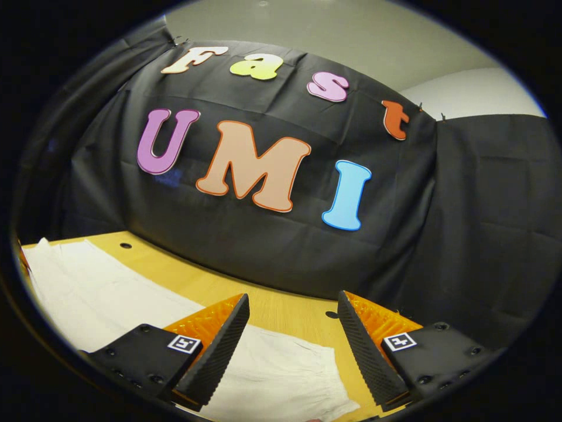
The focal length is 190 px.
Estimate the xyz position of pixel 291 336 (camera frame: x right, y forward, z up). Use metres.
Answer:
(0.023, 0.413, -0.391)

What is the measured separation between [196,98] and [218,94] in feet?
0.31

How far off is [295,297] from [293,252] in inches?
8.59

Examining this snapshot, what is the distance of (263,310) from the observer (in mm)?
528

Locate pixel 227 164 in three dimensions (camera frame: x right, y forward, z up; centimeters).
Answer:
(-20.3, 67.0, 19.6)

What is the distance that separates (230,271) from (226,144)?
0.57m

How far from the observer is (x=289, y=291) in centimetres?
75.4

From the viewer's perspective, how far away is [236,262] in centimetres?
72.5

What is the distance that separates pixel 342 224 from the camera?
2.545 feet

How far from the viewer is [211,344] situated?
71mm

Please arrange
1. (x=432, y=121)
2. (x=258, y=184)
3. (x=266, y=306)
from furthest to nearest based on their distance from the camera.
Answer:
(x=432, y=121)
(x=258, y=184)
(x=266, y=306)

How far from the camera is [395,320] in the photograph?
8.7 cm

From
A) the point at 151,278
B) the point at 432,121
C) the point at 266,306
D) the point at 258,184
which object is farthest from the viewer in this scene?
the point at 432,121

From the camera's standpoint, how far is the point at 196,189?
0.66m

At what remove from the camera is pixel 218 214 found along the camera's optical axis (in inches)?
27.21

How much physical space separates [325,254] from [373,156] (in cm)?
59.0

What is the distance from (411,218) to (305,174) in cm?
70.7

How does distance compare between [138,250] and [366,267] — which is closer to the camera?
[138,250]

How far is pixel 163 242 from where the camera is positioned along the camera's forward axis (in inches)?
26.64

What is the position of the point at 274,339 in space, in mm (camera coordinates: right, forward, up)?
(-24, 381, -374)

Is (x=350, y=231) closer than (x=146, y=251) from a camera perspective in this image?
No

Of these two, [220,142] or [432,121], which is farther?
[432,121]

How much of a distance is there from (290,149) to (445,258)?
99.8 centimetres
